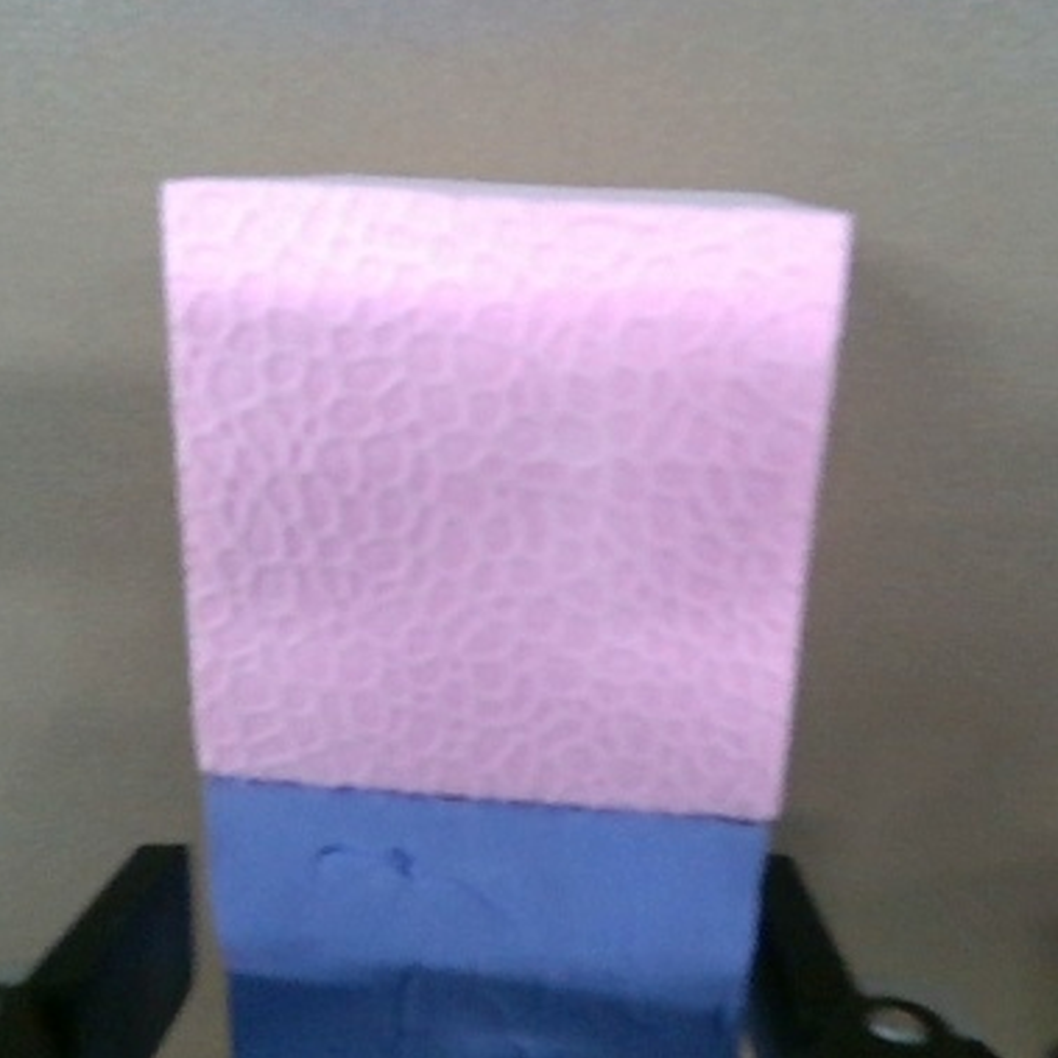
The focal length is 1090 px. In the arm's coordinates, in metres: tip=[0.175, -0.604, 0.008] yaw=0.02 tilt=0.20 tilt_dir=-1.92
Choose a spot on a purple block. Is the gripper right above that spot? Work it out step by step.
Purple block: at (512, 501)
Going straight down, the gripper lands at: (465, 920)
Error right in the picture ≈ 0.013 m
Error up in the picture ≈ 0.078 m
Picture right, in the arm's axes = (cos(yaw), sin(yaw)) = (cos(0.02), sin(0.02)) = (1.000, 0.020)
Picture up, in the arm's axes = (-sin(yaw), cos(yaw)) = (-0.020, 1.000)
Move = error right · picture right + error up · picture up = 0.013 · (1.000, 0.020) + 0.078 · (-0.020, 1.000) = (0.011, 0.078) m
Target = tip + move = (0.175, -0.604) + (0.011, 0.078) = (0.186, -0.526) m
Distance to move = √(0.011² + 0.078²) = 0.079 m
Lined up (within 0.02 m)? 0.079 ≥ 0.02, so no
